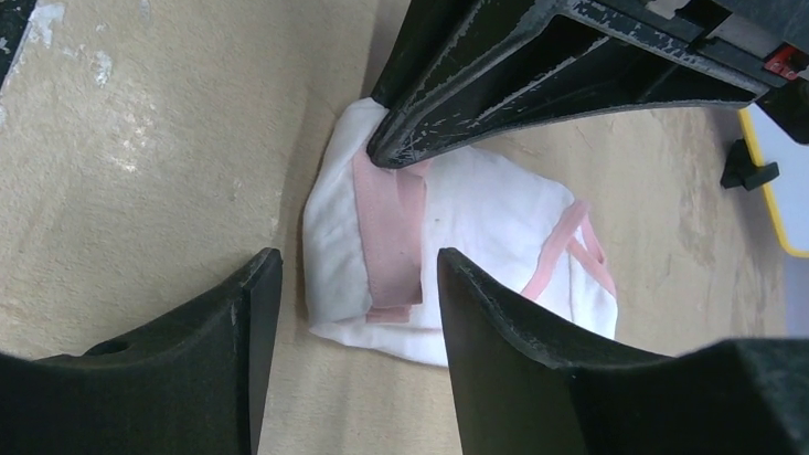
What is the fingertip distance to the underwear?
59 mm
